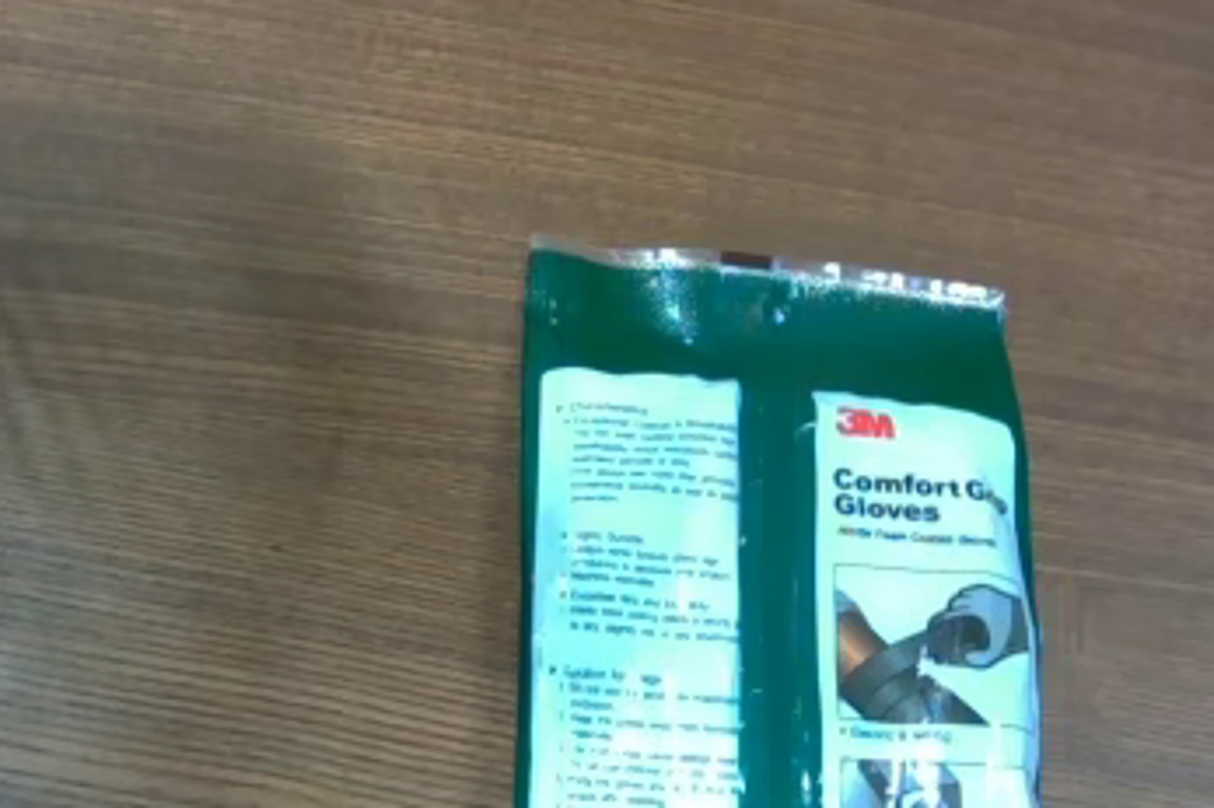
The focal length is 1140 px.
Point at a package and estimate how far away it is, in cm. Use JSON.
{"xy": [778, 739], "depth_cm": 26.5}
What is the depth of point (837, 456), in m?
0.287
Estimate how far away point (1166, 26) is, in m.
0.375
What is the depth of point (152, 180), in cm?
31.3
